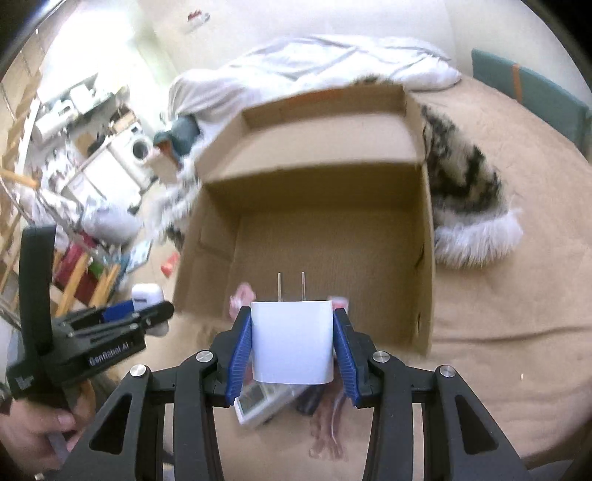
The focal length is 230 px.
How far from the camera would you say the point at (258, 403) is?
20.5 centimetres
How far is the point at (147, 293) away from the point at (258, 403)?
15.9 centimetres
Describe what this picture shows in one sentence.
A black and blue gripper holds a white block with two metal prongs in front of an open cardboard box on a beige-covered surface, with a cluttered room in the background.
which is nearer, the white plug adapter at (292, 340) or the cardboard box at (427, 259)
The white plug adapter
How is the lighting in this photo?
Bright, washed out at upper left
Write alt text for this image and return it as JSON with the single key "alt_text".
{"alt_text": "Wide-angle view of a gripper holding a white two-pronged plug near an open cardboard box on a beige cover"}
